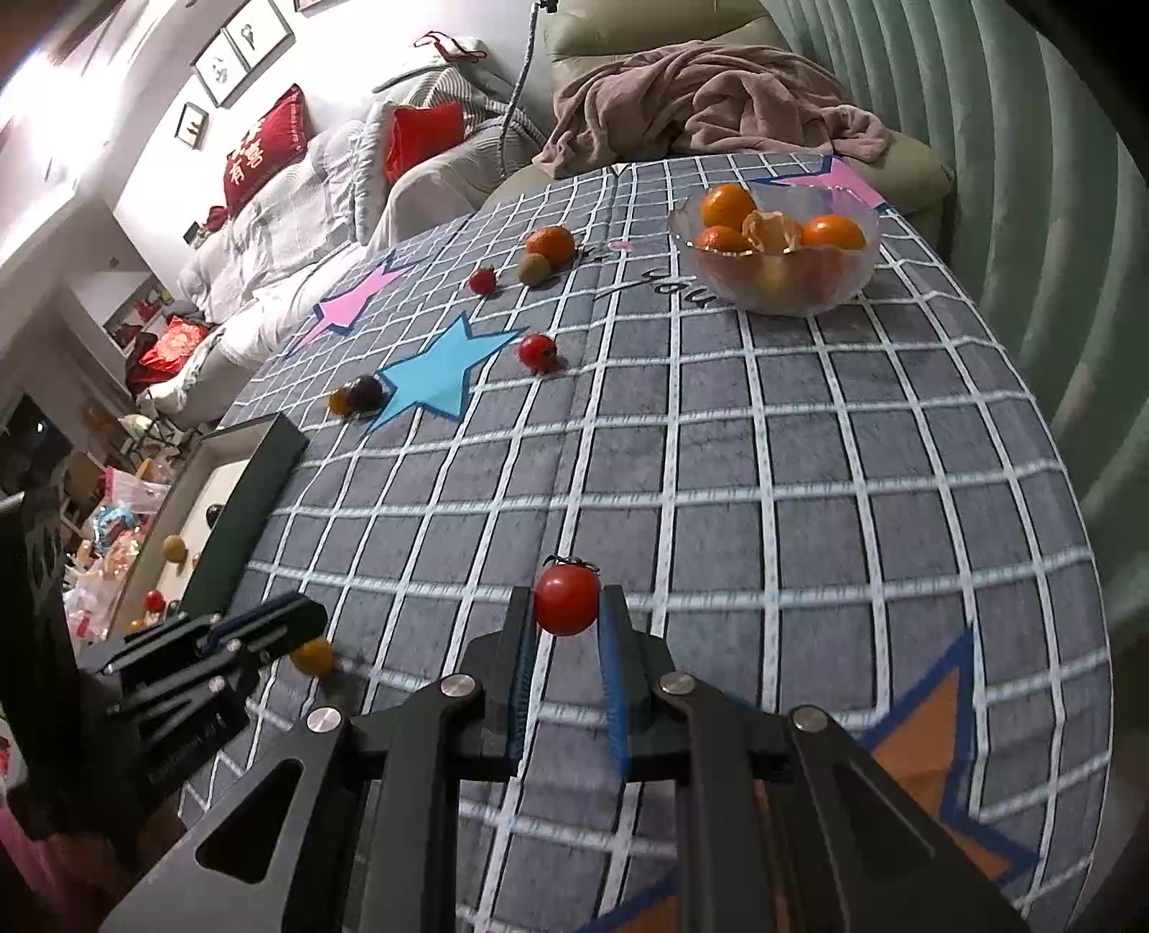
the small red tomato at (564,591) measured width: 1.7 centimetres
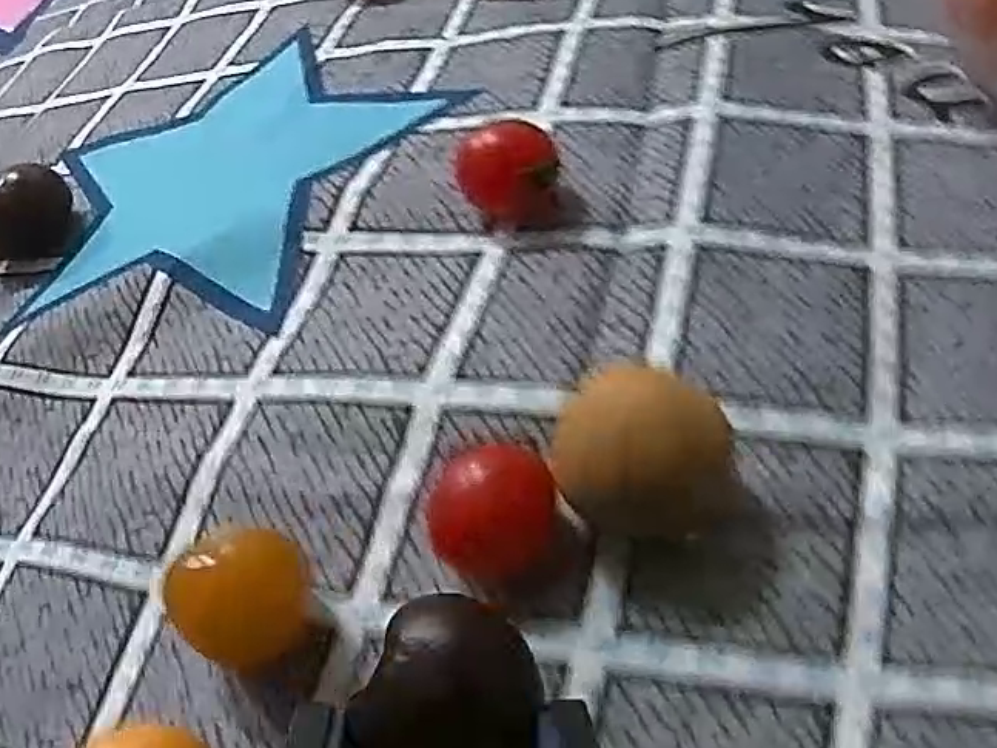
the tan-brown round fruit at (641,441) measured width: 2.6 centimetres
